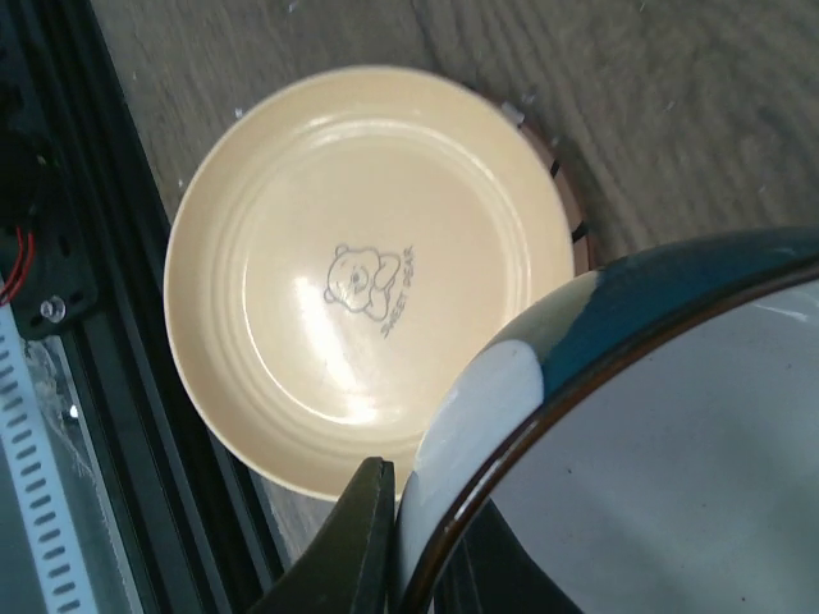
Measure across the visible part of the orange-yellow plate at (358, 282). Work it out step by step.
Physical size ~ 19.6 cm
Opposite edges: (215, 431), (483, 100)
Size in the image = sqrt((483 - 215)**2 + (431 - 100)**2) = 426 px
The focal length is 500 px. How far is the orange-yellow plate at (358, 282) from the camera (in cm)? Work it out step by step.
Depth = focal length * physical size / size in the image = 500 * 19.6 / 426 = 23.0 cm
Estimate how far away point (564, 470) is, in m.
0.114
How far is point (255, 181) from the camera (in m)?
0.258
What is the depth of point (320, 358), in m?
0.254
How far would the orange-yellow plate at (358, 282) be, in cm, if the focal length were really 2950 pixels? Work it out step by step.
Depth = focal length * physical size / size in the image = 2950 * 19.6 / 426 = 135.7 cm
